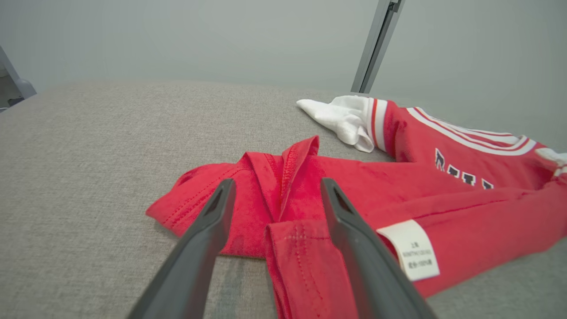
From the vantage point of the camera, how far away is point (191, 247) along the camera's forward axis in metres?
0.068

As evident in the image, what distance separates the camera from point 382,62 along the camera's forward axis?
614 mm

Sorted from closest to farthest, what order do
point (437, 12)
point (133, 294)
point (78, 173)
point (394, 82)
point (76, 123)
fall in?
point (133, 294)
point (78, 173)
point (76, 123)
point (437, 12)
point (394, 82)

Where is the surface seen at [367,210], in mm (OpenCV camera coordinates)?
(54, 34, 138)

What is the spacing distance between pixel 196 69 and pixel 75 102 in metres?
0.358

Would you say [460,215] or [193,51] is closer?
[460,215]

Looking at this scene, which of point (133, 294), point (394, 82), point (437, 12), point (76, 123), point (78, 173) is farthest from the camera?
point (394, 82)

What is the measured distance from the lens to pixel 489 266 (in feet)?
0.400

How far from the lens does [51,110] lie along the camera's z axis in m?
0.249

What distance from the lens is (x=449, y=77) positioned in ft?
2.103

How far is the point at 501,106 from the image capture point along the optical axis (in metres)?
0.706

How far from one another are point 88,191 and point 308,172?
164 millimetres

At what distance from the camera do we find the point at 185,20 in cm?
51.2

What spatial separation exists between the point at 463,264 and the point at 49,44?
85.5 cm

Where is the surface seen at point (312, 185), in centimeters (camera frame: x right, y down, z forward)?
(2.0, 2.1, 14.9)

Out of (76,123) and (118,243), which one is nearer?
(118,243)

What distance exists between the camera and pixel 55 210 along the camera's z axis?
0.147 meters

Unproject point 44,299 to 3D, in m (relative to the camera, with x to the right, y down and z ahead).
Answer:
(-0.128, 0.077, 0.109)

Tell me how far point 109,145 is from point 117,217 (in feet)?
0.295

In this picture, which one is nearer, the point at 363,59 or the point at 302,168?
the point at 302,168

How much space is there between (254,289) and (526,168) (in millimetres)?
308

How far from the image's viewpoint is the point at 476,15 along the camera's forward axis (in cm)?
53.6

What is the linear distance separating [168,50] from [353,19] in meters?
0.473
